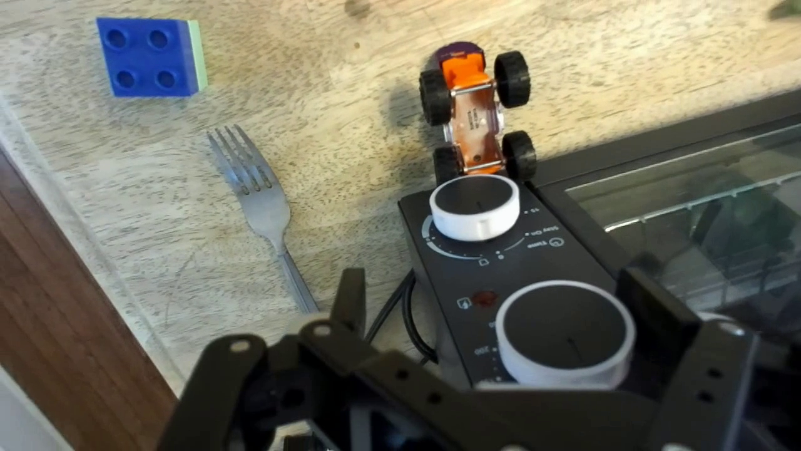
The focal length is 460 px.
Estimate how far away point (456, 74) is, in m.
0.24
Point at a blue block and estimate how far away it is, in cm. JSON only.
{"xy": [150, 60], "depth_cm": 19.7}
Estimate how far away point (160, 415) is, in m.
1.47
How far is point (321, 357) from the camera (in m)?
0.10
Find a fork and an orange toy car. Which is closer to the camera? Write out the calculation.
Fork: at (266, 200), depth ≈ 27.3 cm
Orange toy car: at (473, 119), depth ≈ 24.5 cm
Depths: 24.5 < 27.3
Answer: orange toy car
